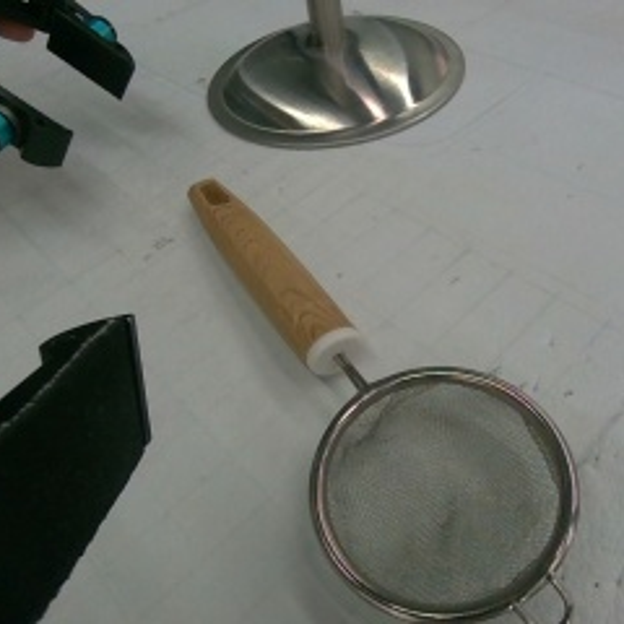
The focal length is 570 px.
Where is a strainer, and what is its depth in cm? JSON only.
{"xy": [445, 482], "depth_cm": 16.4}
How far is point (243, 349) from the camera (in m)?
0.20
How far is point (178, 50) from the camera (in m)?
0.38
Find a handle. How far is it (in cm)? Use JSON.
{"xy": [313, 323], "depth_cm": 18.1}
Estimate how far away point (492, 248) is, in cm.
22.3
